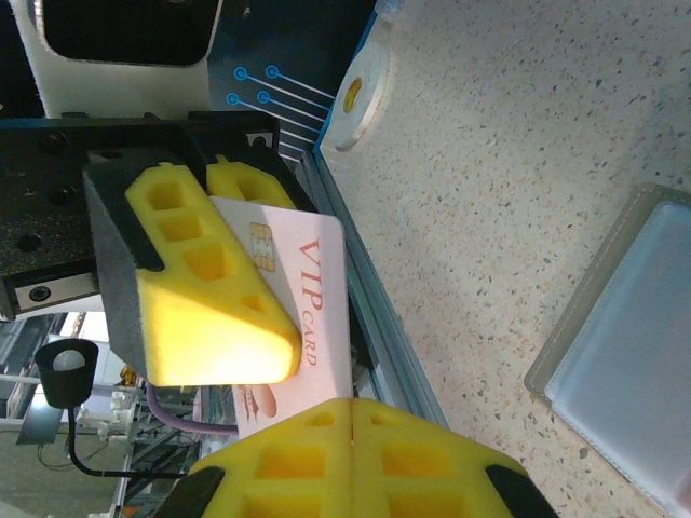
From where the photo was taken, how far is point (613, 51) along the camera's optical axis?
0.680 ft

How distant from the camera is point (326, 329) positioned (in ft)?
0.292

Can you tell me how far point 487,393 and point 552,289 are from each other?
6.6 cm

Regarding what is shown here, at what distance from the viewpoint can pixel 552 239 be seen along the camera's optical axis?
21.5 centimetres

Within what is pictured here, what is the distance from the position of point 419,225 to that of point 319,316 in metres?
0.249

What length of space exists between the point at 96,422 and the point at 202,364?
3.409m

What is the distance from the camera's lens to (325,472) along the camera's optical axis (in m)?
0.062

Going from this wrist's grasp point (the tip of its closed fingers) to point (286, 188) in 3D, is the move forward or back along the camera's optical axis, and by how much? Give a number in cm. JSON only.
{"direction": "forward", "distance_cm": 3.3}

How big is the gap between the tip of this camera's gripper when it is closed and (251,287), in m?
0.038

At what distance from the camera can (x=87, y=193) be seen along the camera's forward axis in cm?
10.4

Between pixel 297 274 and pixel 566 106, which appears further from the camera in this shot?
pixel 566 106

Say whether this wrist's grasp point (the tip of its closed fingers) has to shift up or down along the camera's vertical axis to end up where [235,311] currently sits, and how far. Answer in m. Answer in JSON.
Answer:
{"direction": "up", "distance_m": 0.024}

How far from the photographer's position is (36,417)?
2950mm

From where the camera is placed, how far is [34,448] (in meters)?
2.858

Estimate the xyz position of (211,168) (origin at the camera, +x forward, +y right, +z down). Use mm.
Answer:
(120, -39, -27)

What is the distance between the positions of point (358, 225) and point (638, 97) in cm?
26.7

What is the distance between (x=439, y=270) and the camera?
0.954ft

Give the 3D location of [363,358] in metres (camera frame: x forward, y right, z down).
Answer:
(0.354, 0.014, 0.080)

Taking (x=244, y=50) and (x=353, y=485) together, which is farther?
(x=244, y=50)

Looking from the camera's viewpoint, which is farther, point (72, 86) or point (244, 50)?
point (244, 50)

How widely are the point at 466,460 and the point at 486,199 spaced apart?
0.225 metres

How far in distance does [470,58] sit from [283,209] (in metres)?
0.287

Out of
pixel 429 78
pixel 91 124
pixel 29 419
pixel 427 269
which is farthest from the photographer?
pixel 29 419

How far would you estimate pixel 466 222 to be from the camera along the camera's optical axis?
0.911 feet

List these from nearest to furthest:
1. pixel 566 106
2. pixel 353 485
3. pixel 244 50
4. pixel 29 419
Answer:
pixel 353 485 → pixel 566 106 → pixel 244 50 → pixel 29 419

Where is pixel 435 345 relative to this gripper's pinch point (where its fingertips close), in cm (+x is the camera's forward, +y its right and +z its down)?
(18.4, 5.7, 2.0)

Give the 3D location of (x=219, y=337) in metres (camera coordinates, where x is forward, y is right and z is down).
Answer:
(0.094, -0.028, 0.016)
